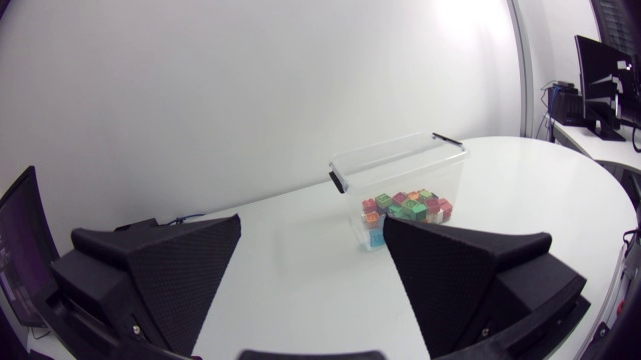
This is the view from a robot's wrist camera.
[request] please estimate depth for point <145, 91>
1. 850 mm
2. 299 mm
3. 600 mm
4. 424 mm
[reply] 3.
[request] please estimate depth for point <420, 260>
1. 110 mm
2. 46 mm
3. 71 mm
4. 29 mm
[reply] 3.
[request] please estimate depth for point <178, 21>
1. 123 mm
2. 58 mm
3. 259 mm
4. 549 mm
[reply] 4.
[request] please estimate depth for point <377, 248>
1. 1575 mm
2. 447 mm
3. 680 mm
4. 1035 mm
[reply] 2.
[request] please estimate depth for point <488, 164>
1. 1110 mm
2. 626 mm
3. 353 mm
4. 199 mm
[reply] 2.
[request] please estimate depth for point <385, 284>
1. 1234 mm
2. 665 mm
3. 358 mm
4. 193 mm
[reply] 3.
